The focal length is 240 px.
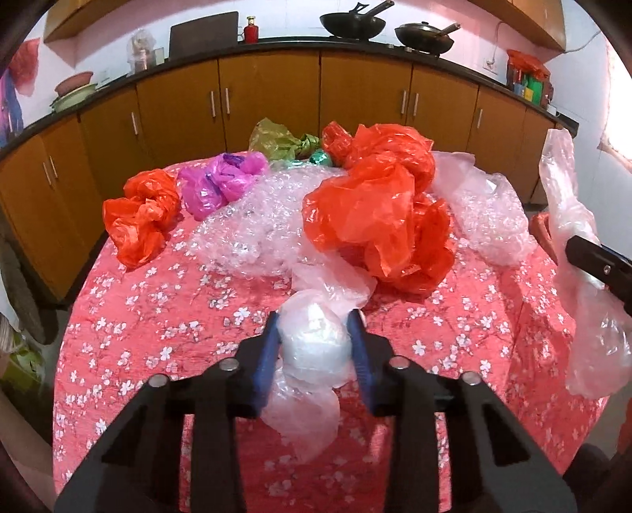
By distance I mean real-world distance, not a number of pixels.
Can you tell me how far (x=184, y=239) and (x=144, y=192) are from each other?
6.8 cm

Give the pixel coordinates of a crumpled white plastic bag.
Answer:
[312, 347]

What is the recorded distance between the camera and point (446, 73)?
71.6cm

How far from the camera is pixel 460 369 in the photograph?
12.7 cm

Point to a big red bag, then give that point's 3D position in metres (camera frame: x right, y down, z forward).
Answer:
[379, 213], at (0.029, -0.019, 0.107)

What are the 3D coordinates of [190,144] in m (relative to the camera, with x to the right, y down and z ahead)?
(-0.523, -0.468, 0.840)

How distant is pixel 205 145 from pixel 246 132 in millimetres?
186

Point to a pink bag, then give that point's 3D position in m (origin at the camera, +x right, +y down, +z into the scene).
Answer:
[221,182], at (-0.092, -0.073, 0.218)

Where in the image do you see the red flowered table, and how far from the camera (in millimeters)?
(158, 316), 153 millimeters

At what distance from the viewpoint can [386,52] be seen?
0.654m

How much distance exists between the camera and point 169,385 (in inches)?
2.41

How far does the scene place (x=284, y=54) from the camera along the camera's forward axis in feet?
2.153

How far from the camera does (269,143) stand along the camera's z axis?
0.298 m

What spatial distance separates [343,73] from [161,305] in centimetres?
95.7

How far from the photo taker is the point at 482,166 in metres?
1.051

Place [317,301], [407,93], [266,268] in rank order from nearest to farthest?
[317,301] < [266,268] < [407,93]

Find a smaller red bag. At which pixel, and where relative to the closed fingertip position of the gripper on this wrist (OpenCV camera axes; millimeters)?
(140, 217), offset (-166, -72, 56)

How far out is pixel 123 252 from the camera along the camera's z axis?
0.169 meters

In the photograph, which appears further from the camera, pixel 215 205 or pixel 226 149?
pixel 226 149

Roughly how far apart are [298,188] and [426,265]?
108mm

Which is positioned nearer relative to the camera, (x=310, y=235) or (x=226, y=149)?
(x=310, y=235)

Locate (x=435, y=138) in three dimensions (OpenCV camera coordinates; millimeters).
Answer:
(561, -553, 942)
